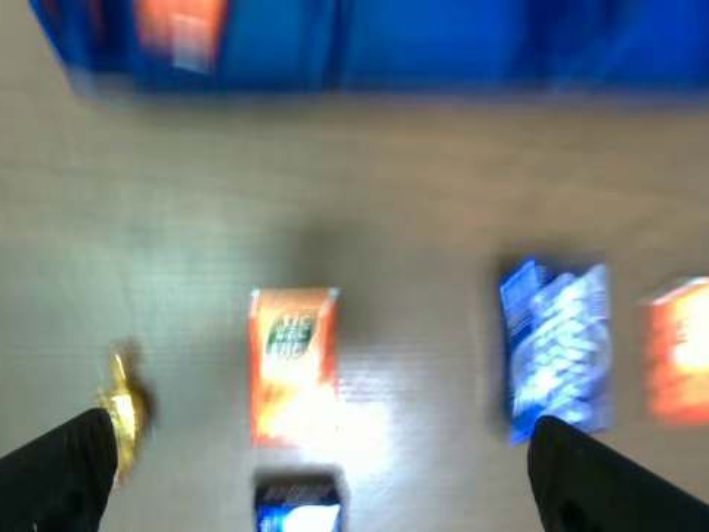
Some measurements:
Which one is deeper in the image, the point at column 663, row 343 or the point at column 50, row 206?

the point at column 663, row 343

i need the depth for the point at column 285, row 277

22.4cm

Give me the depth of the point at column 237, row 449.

21.7cm

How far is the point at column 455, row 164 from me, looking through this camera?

24.1cm

